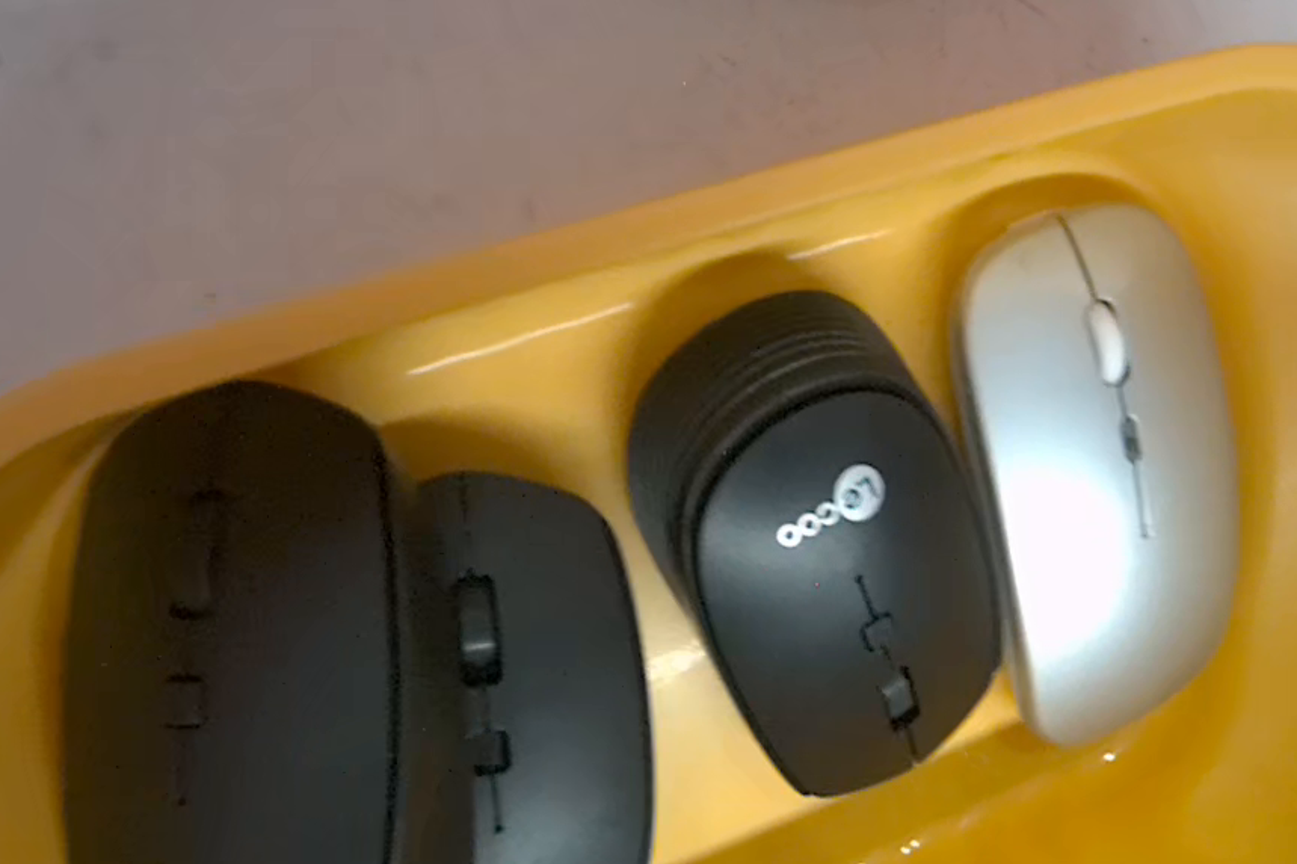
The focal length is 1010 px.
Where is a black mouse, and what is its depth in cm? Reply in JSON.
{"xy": [807, 511], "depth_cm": 17.4}
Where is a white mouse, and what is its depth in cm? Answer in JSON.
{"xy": [1089, 366], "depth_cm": 19.5}
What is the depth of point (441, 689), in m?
0.154
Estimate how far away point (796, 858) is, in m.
0.229
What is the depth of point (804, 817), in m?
0.229
